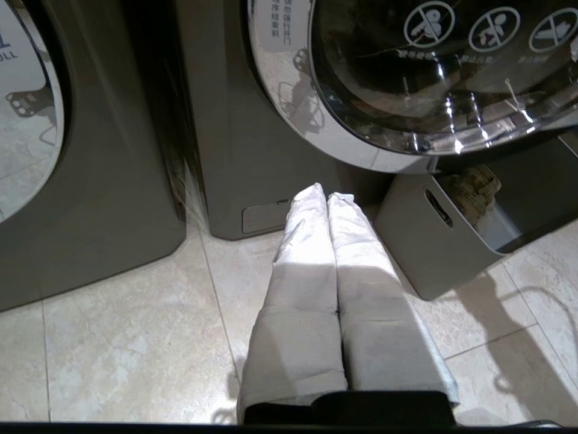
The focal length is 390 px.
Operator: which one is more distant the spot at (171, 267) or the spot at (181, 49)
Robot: The spot at (171, 267).
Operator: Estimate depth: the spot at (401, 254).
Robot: ~86.0 centimetres.
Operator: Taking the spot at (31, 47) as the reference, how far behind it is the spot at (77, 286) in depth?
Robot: ~45.0 centimetres.
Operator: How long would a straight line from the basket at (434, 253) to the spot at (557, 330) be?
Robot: ~39.5 centimetres.
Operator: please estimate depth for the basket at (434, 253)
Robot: ~73.7 centimetres.
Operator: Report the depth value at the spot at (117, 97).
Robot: ~45.9 centimetres.
